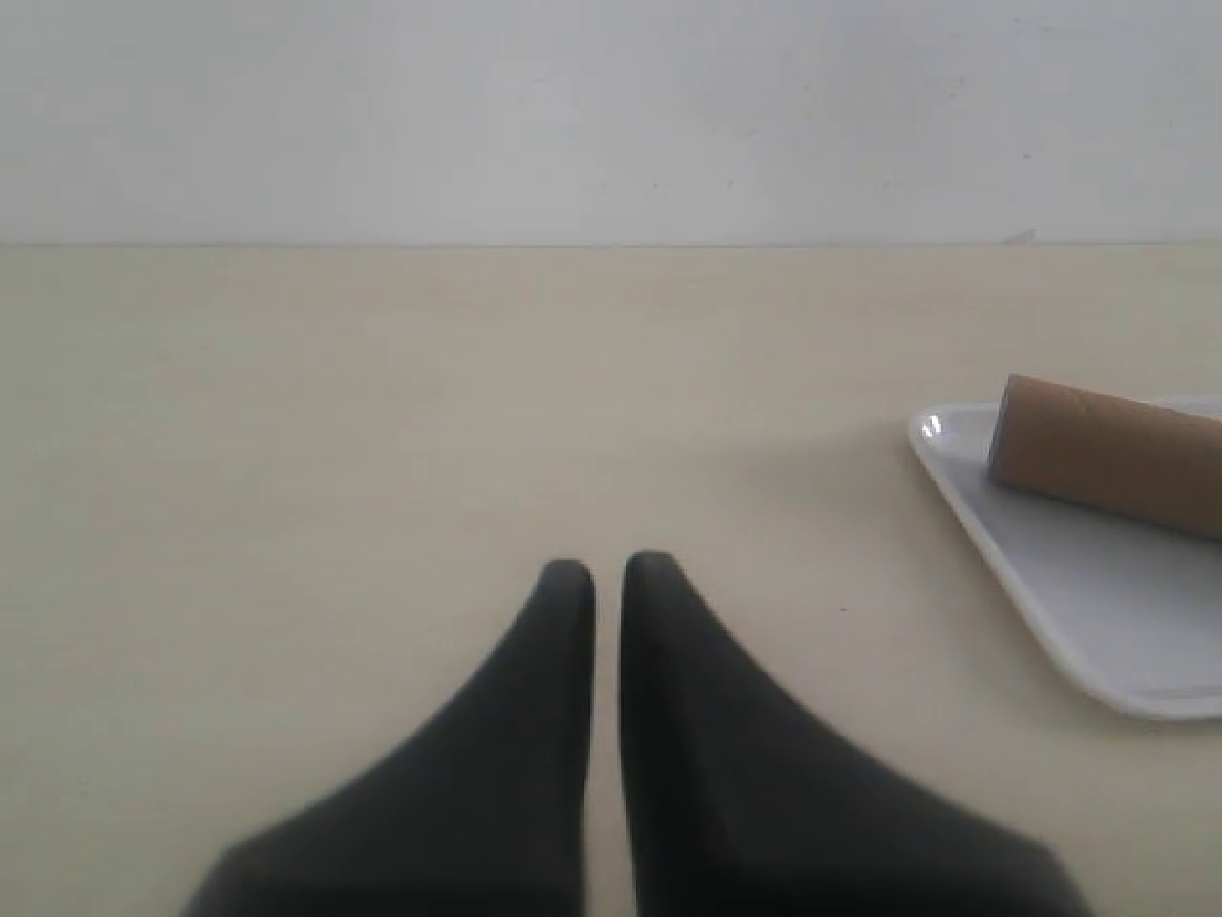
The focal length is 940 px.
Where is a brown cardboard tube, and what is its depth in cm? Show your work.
Position in the image: (1135, 459)
Opposite edges: (1101, 509), (1127, 400)
Apparent size = sqrt((1127 - 1101)^2 + (509 - 400)^2) = 112 px
Actual size ≈ 4.9 cm
Depth = focal length * actual size / apparent size = 940 * 4.9 / 112 = 41.1 cm
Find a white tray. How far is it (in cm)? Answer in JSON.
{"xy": [1117, 597], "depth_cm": 38.2}
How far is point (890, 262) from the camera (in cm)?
67.5
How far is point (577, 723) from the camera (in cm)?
8.1
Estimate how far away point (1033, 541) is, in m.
0.41
